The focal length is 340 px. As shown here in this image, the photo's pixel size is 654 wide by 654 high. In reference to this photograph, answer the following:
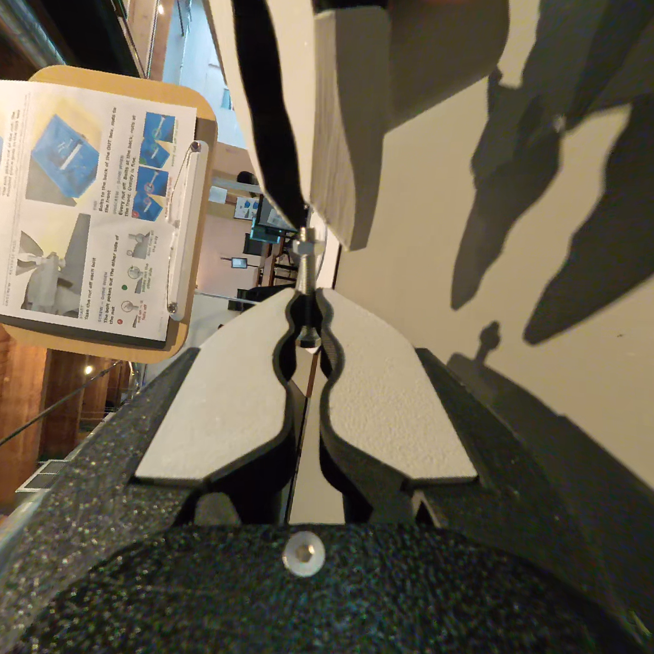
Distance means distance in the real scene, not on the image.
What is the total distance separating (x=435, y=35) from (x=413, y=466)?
0.097 meters

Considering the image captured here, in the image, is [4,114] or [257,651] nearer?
[257,651]

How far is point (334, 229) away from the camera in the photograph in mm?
99

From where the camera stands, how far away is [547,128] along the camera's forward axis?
0.429 ft

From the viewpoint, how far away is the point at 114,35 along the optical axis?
306.7 cm

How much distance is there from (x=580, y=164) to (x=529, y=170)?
21mm

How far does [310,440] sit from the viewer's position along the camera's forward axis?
339mm

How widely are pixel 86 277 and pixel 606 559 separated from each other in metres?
0.490

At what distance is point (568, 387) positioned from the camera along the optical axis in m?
0.110

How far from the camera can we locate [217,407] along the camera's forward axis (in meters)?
0.077

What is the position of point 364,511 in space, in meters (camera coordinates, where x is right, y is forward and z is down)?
(0.020, 0.198, 0.106)

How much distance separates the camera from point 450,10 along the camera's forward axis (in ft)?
0.265

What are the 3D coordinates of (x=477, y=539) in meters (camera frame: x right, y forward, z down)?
(0.024, 0.058, 0.035)

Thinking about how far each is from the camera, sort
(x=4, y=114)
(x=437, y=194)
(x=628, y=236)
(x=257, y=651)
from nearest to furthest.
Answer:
(x=257, y=651) < (x=628, y=236) < (x=437, y=194) < (x=4, y=114)

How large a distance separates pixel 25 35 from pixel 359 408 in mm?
3313

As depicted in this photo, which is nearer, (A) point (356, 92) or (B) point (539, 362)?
(A) point (356, 92)

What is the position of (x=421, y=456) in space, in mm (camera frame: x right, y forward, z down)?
(18, 70, 26)

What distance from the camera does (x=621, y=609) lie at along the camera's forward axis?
87 millimetres

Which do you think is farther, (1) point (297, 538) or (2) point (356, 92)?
(2) point (356, 92)

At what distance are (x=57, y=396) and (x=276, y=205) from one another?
20.032 feet

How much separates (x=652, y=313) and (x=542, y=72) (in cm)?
10.4

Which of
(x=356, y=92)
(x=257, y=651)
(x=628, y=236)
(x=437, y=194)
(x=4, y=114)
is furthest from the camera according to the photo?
(x=4, y=114)

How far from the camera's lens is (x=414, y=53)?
0.080 metres
